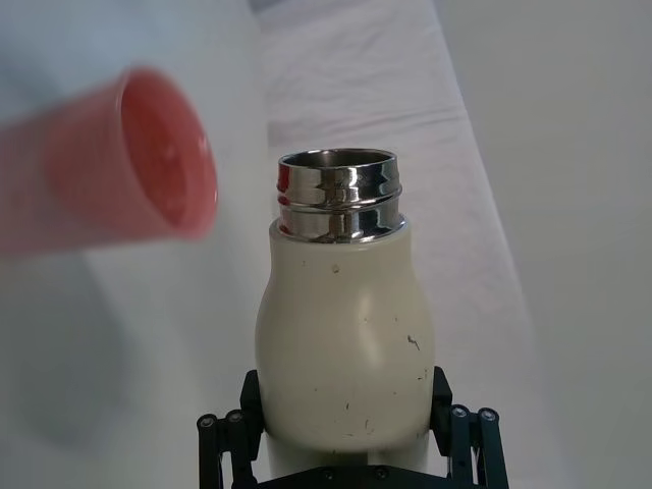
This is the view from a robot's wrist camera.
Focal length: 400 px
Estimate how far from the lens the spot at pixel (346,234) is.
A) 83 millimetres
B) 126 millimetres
B

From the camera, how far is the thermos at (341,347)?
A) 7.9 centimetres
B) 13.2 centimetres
B

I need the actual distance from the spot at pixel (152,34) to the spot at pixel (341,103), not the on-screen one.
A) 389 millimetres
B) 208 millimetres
A

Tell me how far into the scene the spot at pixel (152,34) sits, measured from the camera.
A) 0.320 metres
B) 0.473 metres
A

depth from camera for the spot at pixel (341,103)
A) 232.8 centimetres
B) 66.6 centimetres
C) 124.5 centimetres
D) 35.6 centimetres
B

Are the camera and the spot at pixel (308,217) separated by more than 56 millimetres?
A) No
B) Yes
B

